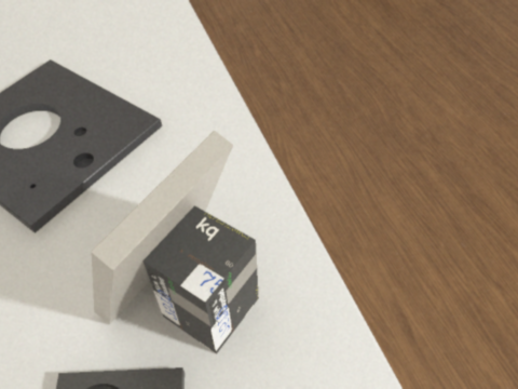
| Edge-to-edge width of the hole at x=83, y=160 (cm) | 1.6 |
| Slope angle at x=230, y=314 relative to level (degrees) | 90 |
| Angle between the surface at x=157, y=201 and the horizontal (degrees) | 20 |
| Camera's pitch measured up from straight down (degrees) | 39 |
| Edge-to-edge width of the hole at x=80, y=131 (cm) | 1.0 |
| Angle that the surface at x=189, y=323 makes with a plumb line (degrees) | 0 |
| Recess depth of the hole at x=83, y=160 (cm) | 0.6 |
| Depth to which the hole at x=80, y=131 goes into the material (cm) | 0.4 |
